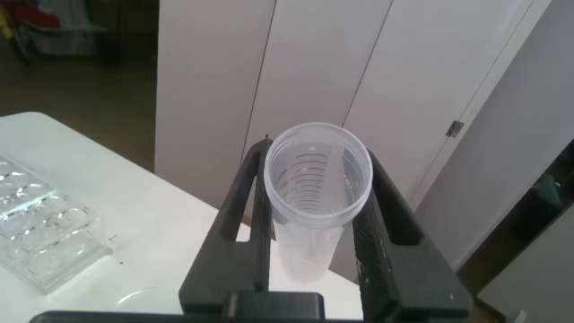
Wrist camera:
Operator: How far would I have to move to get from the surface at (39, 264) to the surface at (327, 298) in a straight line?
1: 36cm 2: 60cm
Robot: 1
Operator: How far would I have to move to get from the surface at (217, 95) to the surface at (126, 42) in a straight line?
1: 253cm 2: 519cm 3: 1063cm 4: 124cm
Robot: 1
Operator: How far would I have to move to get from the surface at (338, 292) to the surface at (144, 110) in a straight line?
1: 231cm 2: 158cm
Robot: 1
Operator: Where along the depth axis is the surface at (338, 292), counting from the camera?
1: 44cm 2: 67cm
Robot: 1
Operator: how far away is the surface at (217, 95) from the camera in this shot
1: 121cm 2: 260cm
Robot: 1
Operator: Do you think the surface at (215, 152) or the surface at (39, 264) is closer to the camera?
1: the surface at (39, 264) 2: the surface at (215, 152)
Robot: 1
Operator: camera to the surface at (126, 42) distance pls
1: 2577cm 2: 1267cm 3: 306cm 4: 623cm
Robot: 3
